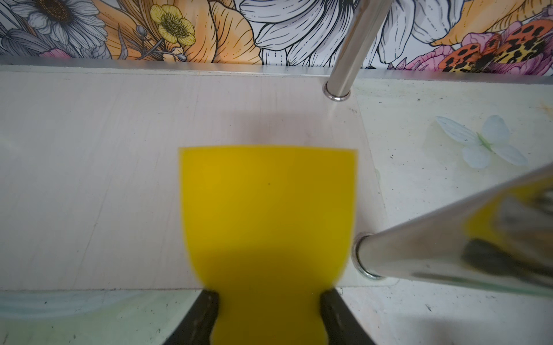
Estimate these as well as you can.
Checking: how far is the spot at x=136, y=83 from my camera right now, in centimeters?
The spot at x=136, y=83 sits about 21.5 cm away.
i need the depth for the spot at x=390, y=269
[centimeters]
It's roughly 11.8 cm from the lens.
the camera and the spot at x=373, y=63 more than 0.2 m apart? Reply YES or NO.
YES
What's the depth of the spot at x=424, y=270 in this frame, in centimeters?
I'd estimate 9.6 cm.
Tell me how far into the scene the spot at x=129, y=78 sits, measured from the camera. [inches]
Roughly 8.6 in.
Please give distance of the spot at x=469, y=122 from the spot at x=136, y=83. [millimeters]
Looks like 454 mm.
